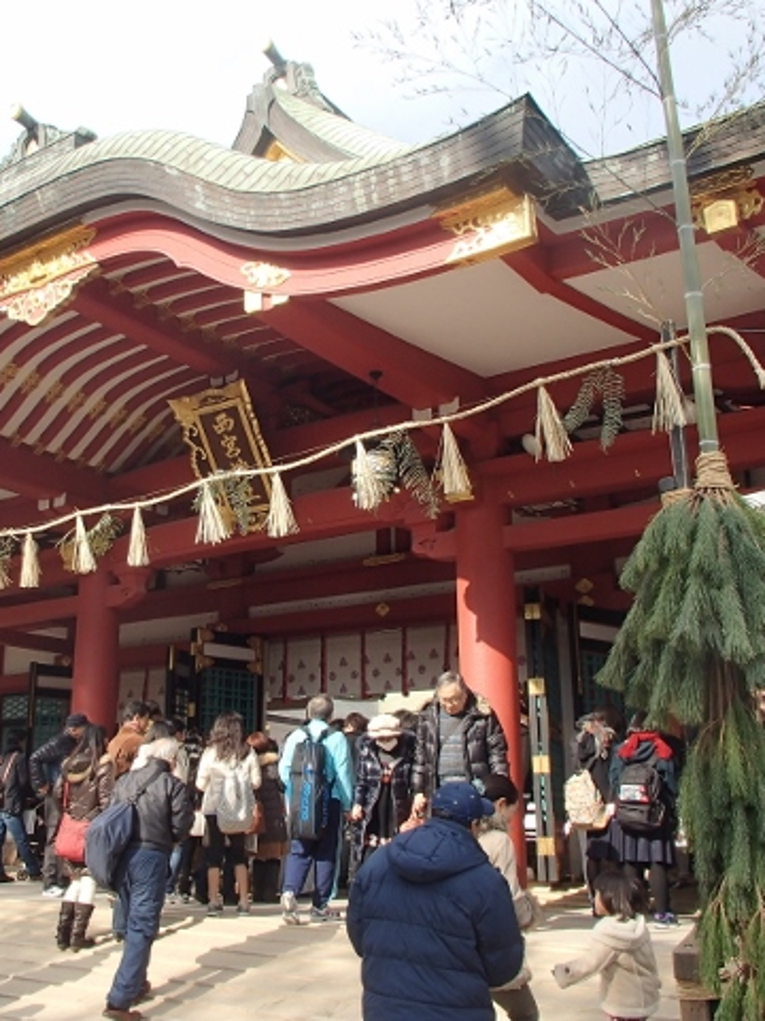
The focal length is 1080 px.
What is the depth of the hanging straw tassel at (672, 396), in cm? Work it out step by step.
Edges: (663, 350), (658, 432)
Physical size ≈ 38.6 cm
Size in the image = sqrt((663 - 658)^2 + (432 - 350)^2) = 82 px
Depth = focal length * physical size / size in the image = 1080 * 38.6 / 82 = 508.4 cm
